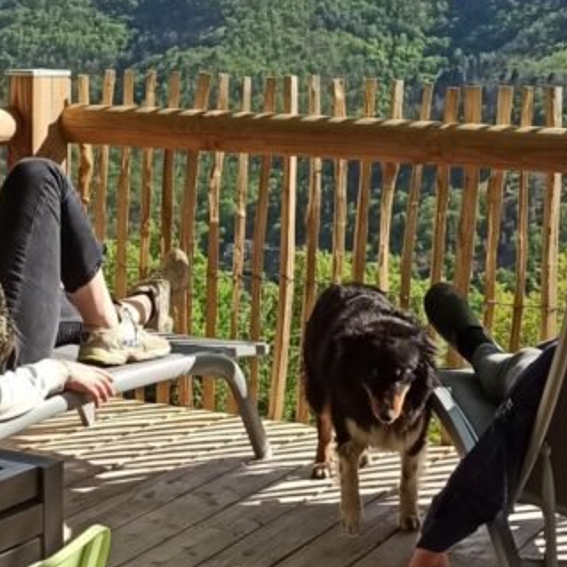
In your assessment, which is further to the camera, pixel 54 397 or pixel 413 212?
pixel 413 212

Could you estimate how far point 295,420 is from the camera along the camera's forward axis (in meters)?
5.47

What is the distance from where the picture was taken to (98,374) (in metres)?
4.10

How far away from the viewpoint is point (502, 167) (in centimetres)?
482

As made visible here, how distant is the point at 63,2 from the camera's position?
18882 millimetres

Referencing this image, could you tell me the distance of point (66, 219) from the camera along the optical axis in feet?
14.0

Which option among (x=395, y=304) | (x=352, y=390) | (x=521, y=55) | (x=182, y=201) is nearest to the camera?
(x=352, y=390)

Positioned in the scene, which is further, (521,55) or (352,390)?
(521,55)

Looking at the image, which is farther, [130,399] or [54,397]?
[130,399]

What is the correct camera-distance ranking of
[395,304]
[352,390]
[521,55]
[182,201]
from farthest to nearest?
[521,55], [182,201], [395,304], [352,390]

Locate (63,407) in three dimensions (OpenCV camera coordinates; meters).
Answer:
(-0.61, 0.34, 3.99)

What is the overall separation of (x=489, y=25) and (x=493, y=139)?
45.9 ft

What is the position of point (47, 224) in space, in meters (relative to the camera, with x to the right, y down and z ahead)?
(-0.68, -0.17, 4.18)

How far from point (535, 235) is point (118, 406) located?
5.63 ft

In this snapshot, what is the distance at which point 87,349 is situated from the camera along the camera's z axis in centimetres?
431

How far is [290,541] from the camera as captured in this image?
4.02 metres

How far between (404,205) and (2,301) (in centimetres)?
200

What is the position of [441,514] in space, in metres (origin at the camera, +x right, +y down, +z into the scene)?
(0.32, 0.47, 2.96)

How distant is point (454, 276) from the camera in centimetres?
515

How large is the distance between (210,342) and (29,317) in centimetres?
86

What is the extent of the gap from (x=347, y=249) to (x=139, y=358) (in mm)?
1486

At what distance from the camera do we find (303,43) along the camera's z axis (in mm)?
18058

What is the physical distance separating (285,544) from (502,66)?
1350cm
